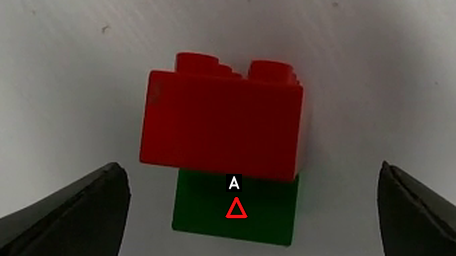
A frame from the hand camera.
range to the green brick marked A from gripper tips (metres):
0.013
